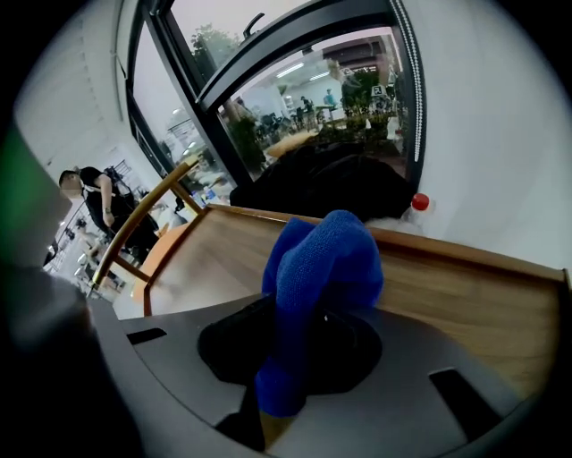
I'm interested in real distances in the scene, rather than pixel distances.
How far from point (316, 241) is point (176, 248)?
0.358 m

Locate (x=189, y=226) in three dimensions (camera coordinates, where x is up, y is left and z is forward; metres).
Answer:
(0.000, 0.266, 0.298)

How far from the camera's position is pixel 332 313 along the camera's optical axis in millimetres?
67

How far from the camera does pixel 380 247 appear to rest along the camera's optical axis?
106 mm

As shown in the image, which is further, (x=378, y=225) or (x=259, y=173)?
(x=259, y=173)

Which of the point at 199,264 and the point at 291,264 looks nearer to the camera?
the point at 291,264

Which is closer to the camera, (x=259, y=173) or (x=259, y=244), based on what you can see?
(x=259, y=244)

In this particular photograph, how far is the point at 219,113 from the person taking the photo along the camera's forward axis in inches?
22.26

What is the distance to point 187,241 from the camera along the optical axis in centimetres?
27.2

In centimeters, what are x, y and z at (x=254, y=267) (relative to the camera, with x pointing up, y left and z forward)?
(-4.7, 4.5, 15.2)

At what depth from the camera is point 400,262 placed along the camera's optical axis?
9.2 centimetres

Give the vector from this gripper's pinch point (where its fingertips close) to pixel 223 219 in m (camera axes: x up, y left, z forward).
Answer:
(0.068, 0.133, 0.151)

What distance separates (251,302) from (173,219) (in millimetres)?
2479

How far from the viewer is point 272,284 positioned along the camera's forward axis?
0.109 m

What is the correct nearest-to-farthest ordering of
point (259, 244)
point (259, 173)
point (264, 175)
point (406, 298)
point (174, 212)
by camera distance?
point (406, 298), point (259, 244), point (264, 175), point (259, 173), point (174, 212)

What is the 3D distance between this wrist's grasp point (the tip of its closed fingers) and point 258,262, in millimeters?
59

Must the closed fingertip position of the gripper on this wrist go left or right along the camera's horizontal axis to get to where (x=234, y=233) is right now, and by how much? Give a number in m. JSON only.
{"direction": "left", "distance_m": 0.088}

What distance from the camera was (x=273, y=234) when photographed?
172 mm

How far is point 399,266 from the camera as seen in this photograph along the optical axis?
0.299ft

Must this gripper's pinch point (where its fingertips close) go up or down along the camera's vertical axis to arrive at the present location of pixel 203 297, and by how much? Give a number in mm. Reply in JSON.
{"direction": "down", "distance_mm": 42}

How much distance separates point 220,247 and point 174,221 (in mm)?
2301

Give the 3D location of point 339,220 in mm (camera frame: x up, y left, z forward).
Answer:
(5, -33, 94)

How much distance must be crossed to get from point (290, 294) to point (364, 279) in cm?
5.5

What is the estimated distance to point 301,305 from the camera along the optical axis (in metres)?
0.077

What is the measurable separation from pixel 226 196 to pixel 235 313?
113.7 cm

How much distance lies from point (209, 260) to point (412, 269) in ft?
0.837

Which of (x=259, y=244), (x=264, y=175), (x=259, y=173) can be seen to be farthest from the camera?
(x=259, y=173)
